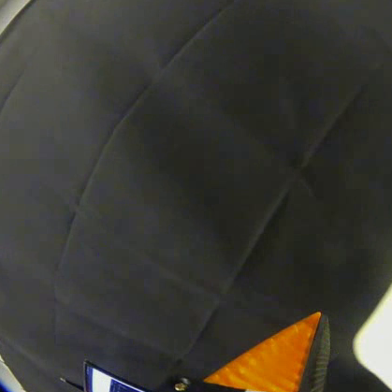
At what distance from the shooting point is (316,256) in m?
0.58

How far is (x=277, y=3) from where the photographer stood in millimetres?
519

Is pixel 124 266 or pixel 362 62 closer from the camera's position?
pixel 362 62

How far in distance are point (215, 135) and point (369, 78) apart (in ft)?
1.09

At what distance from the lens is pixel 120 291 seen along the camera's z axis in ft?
2.12

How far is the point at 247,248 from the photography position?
0.60m

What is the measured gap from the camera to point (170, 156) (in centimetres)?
59.2

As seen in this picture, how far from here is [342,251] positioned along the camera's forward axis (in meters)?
0.57

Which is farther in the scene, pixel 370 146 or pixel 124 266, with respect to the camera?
pixel 124 266

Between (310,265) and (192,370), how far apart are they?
446 millimetres

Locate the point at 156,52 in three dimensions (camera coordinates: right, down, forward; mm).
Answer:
(-117, -313, 569)

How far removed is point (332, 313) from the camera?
58.6cm

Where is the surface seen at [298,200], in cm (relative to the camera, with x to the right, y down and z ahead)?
(19.8, 1.1, 57.1)

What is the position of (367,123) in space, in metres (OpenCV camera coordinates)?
(0.325, -0.169, 0.519)

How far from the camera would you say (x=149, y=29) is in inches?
22.15

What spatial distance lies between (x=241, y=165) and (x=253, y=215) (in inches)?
4.38

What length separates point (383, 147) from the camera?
517mm

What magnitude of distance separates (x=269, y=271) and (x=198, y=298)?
0.553 ft

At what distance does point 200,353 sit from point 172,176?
0.46 metres

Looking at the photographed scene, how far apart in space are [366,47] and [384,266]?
550 mm
